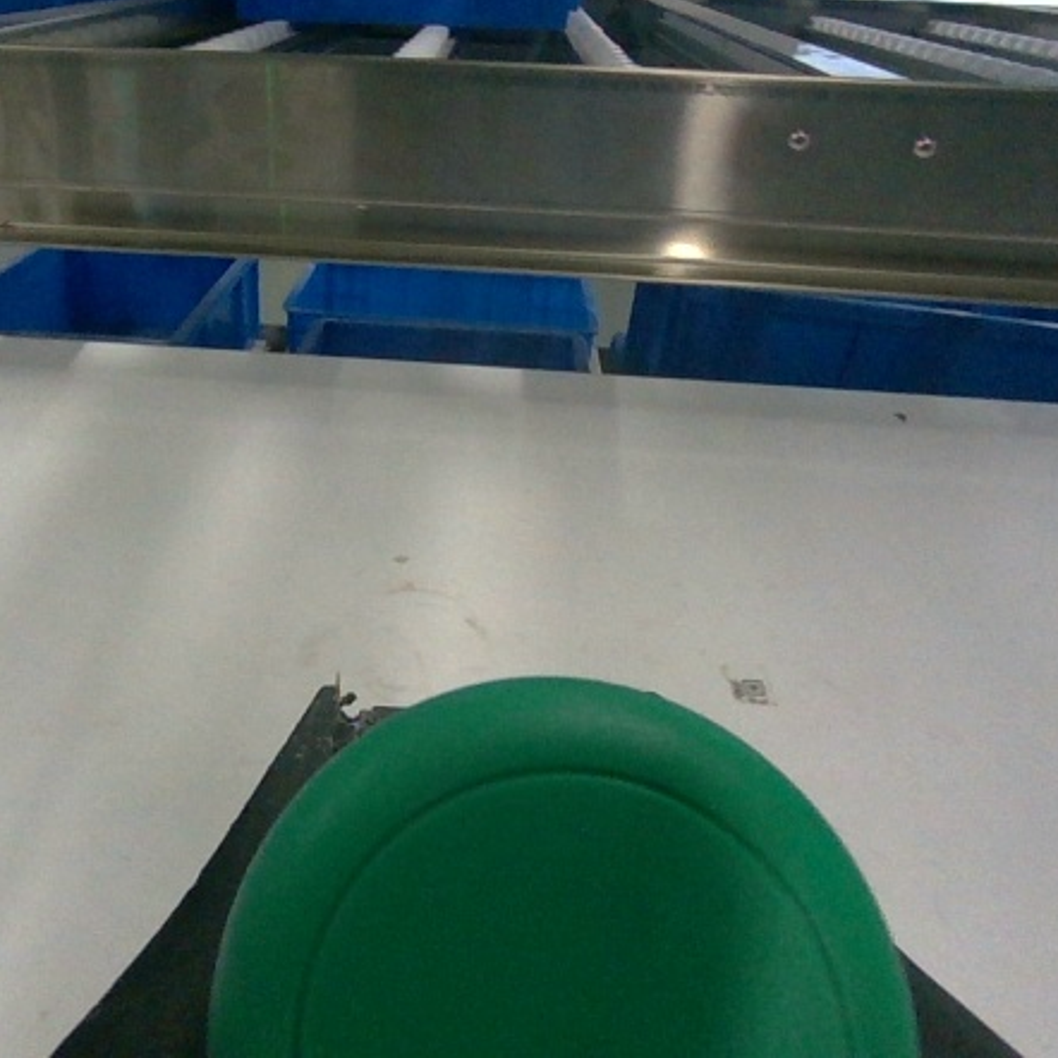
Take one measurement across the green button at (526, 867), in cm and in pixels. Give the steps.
Physical size ≈ 4.6 cm
Edges: (250, 867), (858, 867)
Size in pixels = 858 - 250 = 608 px
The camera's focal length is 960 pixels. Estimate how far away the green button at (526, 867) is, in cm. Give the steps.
Depth = focal length * physical size / size in pixels = 960 * 4.6 / 608 = 7.3 cm
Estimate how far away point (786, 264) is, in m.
0.47
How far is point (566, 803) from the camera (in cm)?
7.1
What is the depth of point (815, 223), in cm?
46.0
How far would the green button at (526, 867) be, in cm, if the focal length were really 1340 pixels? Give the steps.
Depth = focal length * physical size / size in pixels = 1340 * 4.6 / 608 = 10.1 cm
